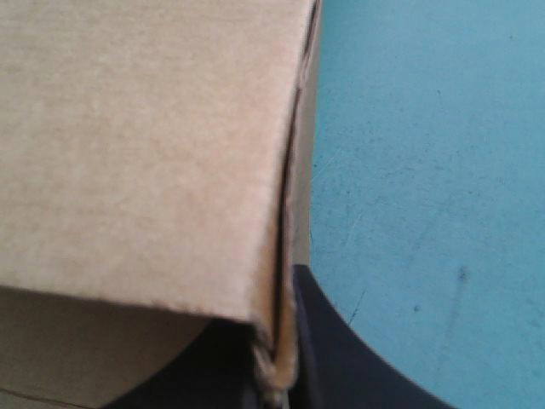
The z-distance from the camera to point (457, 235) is 0.28 m.
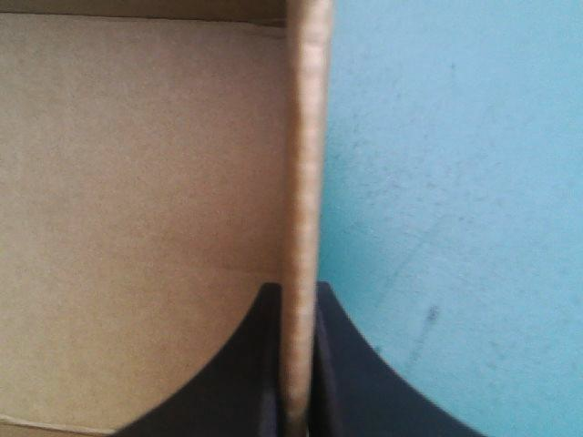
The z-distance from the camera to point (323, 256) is 0.27 m.
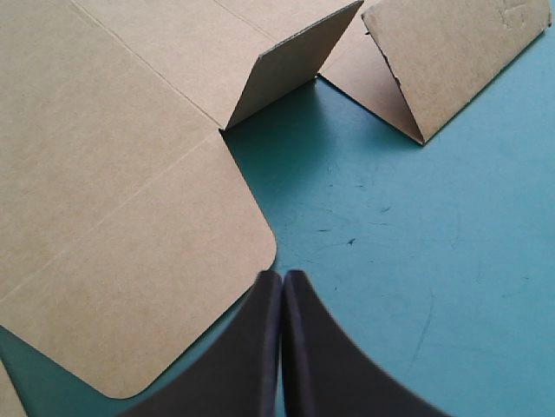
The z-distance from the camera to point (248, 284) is 0.25 m.
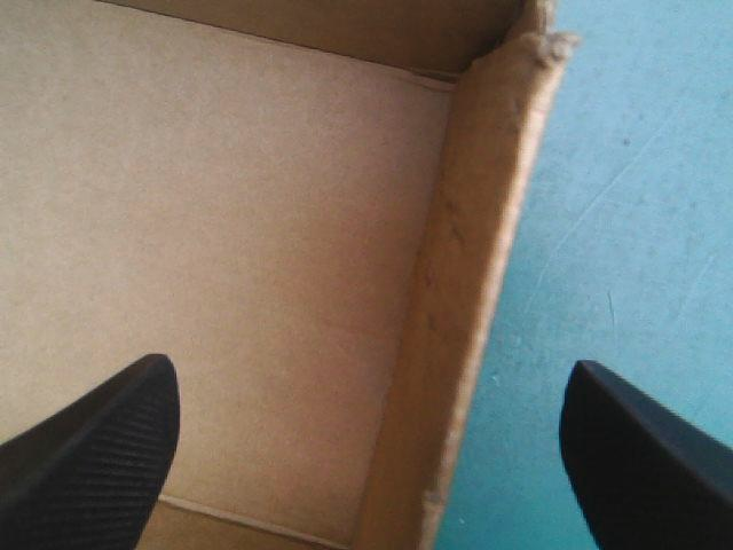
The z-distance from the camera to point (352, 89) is 0.20 m.
